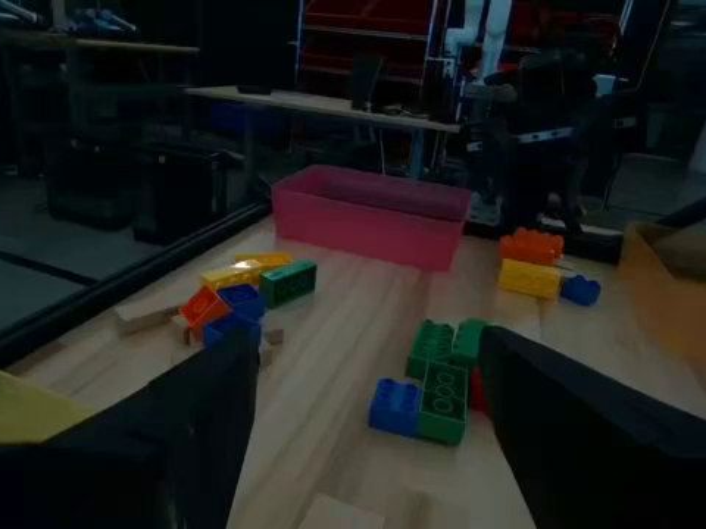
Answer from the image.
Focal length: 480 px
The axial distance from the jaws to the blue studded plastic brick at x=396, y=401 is seven inches.
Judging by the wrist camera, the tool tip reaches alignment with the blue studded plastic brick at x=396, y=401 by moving down.
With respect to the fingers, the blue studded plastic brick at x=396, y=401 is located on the right.
